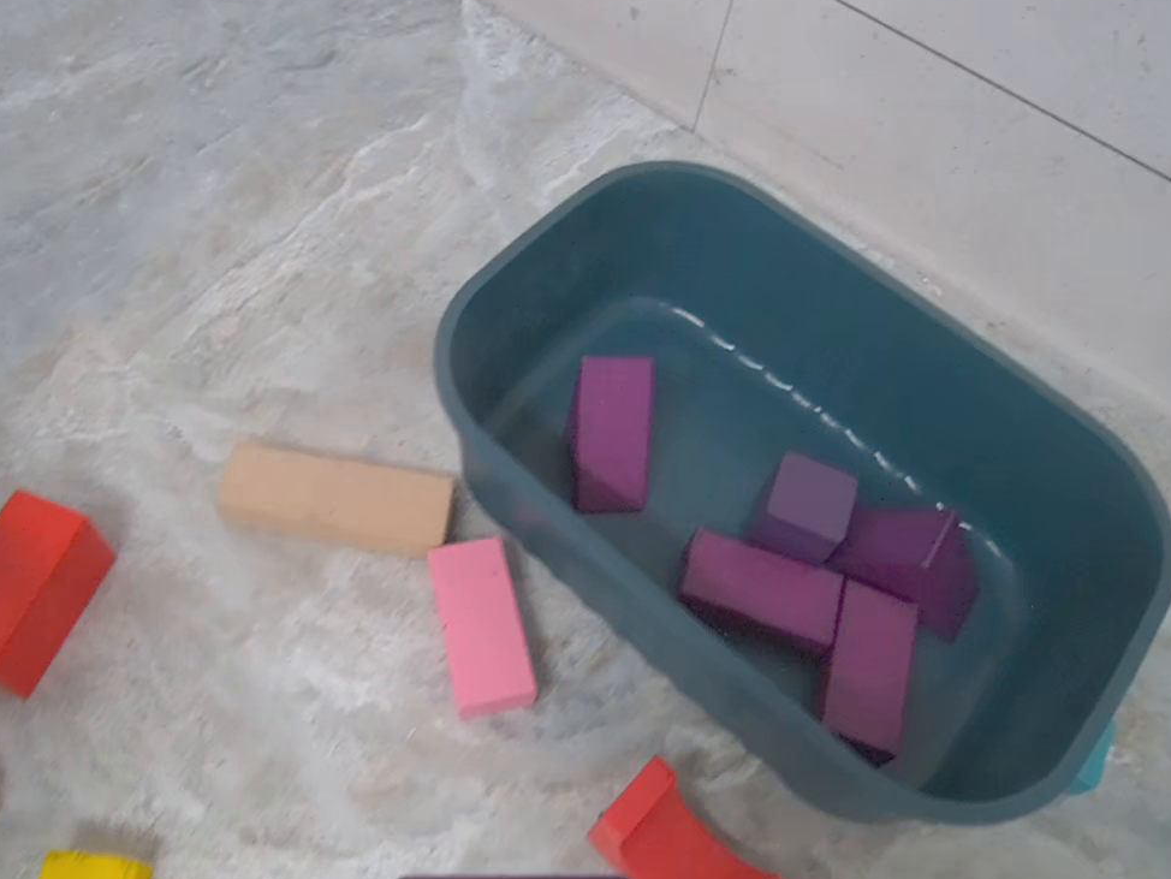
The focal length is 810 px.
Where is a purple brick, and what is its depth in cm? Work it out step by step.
Position in the image: (747, 587)
Edge pixels: (684, 566), (836, 616)
Span in pixels = √((836 − 684)² + (616 − 566)²) = 160 px
Physical span ≈ 6.1 cm
Depth = focal length × physical span ÷ span in pixels = 810 × 6.1 ÷ 160 = 30.9 cm
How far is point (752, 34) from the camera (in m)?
0.409
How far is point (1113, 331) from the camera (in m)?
0.390
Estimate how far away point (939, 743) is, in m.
0.306
